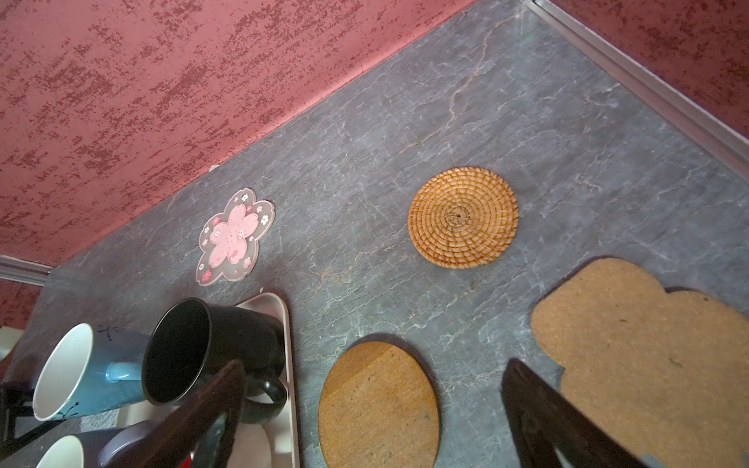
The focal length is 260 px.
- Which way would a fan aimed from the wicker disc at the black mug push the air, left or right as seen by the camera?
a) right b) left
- b) left
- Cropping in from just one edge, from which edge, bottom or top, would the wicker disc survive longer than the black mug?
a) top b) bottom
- b) bottom
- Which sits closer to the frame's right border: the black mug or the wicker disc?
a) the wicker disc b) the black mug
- a) the wicker disc
